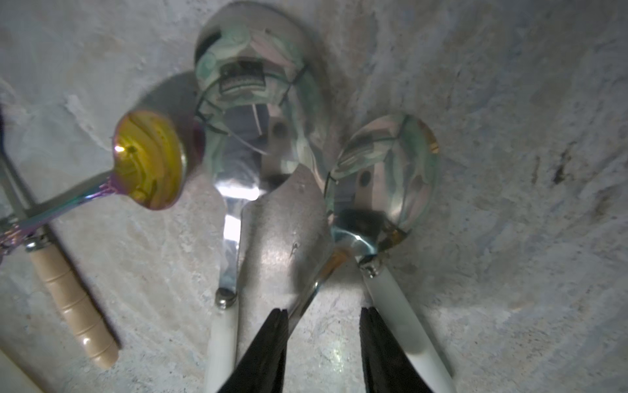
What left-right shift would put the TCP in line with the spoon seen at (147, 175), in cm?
Left: 6.5 cm
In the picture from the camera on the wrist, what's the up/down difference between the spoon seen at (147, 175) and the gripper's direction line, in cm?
Up: 5.7 cm
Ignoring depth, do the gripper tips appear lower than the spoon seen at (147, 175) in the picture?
Yes
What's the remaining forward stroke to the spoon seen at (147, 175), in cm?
1.3 cm
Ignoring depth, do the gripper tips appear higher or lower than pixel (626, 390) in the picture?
Higher
